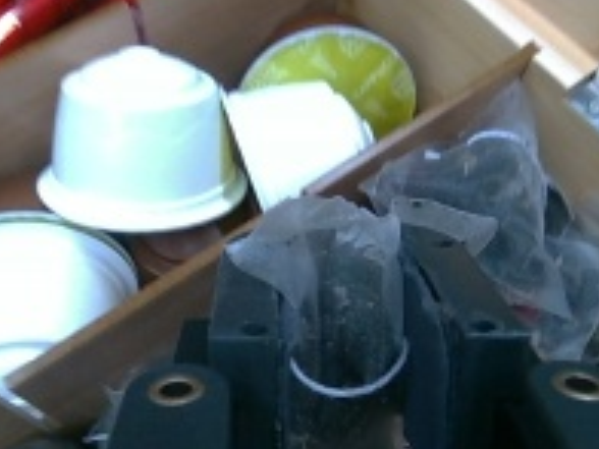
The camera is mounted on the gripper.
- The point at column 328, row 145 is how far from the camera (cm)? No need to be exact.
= 16
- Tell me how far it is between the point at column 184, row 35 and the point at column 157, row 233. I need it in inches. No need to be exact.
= 2
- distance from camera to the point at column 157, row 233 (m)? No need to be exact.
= 0.16
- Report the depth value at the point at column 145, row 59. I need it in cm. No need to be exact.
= 16
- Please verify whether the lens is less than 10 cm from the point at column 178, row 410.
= yes
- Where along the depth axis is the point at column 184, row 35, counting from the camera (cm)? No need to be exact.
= 18
